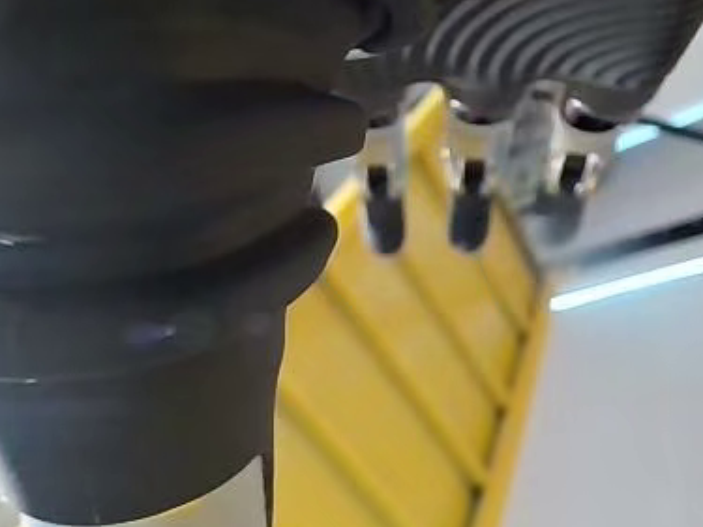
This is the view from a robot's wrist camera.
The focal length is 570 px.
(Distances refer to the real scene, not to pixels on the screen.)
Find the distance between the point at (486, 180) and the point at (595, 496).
98 cm
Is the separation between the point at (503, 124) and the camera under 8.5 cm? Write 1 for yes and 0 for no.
0
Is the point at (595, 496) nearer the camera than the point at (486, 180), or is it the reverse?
the point at (486, 180)
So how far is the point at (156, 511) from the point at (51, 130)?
5 cm
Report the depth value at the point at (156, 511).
8 cm
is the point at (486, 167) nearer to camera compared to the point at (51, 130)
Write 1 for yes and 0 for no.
0
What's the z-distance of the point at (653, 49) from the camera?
9 cm
